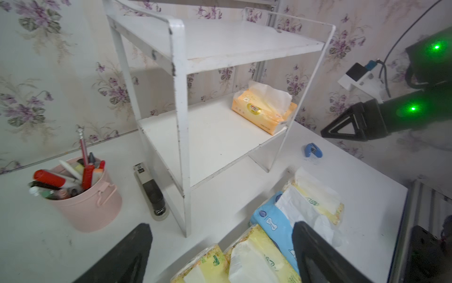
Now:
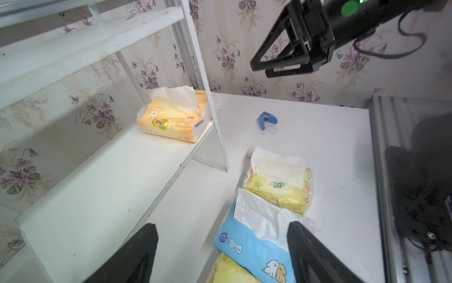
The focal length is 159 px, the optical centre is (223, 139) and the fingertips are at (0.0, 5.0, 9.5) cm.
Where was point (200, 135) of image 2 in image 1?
[277, 131]
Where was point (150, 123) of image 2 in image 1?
[244, 105]
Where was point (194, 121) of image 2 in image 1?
[280, 120]
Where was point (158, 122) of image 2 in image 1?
[253, 107]
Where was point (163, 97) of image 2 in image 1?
[261, 91]
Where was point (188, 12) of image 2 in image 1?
[325, 47]
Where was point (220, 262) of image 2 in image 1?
[255, 229]
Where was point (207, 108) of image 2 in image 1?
[291, 115]
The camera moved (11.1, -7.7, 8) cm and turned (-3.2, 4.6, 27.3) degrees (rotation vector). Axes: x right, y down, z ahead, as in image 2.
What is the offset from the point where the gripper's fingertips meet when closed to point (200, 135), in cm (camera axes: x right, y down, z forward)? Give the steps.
In image 1: (277, 131)
Lens distortion: small
Corrected for the turn = (277, 131) rotated by (3.2, -4.6, -27.3) degrees = (252, 102)
Disparity in x = 252 − 200 = 52 px
Pixels from centre = 252 − 223 = 29 px
Depth = (focal length × move right − pixels from centre × move ahead) / disparity = (159 × 11.1 − 29 × 8) / 52 = (1764.9 − 232) / 52 = 1532.9 / 52 = 29.5 cm
Right of the camera = (x − centre x) × depth / focal length = (200 − 223) × 29.5 / 159 = -4.3 cm
Down from the camera = (y − centre y) × depth / focal length = (135 − 139) × 29.5 / 159 = -0.7 cm
Offset = (right, down, depth) − fingertips = (-4.3, -0.7, 29.5) − (0.0, 5.0, 9.5) = (-4.3, -5.7, 20.0) cm
Between the fingers? no
